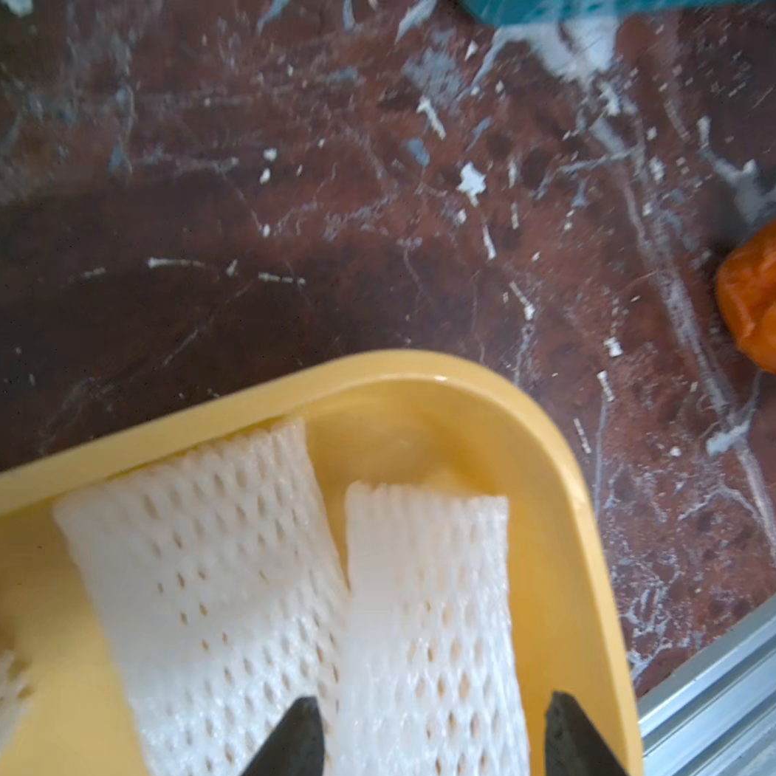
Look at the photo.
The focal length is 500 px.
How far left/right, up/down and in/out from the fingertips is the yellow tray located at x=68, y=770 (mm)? Left 106 millimeters, down 58 millimeters, forward 26 millimeters
